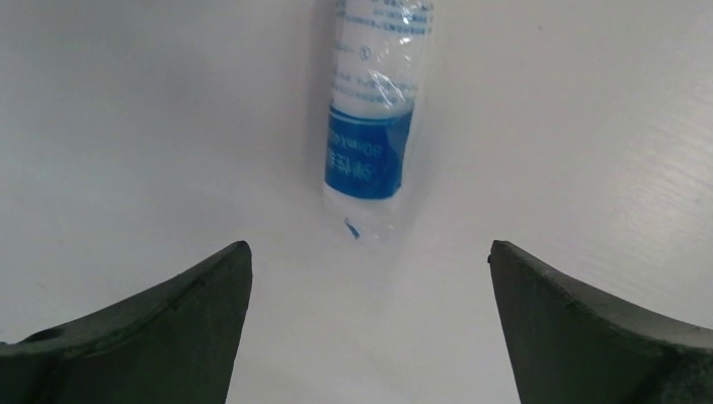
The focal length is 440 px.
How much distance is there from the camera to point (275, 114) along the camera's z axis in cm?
20.4

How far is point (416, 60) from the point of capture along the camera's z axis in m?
0.156

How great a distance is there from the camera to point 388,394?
0.256 m

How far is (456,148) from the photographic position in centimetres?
18.8

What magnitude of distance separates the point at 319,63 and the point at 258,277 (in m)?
0.123

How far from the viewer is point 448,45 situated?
0.566ft

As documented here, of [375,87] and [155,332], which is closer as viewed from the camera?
[155,332]

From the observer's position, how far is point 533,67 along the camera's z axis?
0.167m

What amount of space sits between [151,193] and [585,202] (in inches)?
8.59

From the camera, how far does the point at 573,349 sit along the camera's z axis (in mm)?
85

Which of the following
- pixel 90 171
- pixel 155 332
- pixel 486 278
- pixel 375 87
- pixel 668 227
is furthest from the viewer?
pixel 90 171

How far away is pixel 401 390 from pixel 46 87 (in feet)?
0.829

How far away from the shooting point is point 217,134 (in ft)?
0.710

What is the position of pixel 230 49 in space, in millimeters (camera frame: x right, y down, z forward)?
(-56, -68, 197)

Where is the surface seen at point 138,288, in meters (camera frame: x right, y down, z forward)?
(-0.134, 0.053, 0.274)

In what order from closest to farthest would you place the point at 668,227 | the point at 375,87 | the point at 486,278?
the point at 375,87, the point at 668,227, the point at 486,278

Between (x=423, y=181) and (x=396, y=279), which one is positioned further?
(x=396, y=279)

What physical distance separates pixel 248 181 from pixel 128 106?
0.234 feet

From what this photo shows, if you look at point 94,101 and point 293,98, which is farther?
point 94,101

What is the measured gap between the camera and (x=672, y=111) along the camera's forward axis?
16.0cm

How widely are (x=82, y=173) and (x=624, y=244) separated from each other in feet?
0.916

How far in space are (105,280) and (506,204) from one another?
0.245m

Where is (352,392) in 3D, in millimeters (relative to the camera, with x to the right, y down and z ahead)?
(-2, 114, 262)
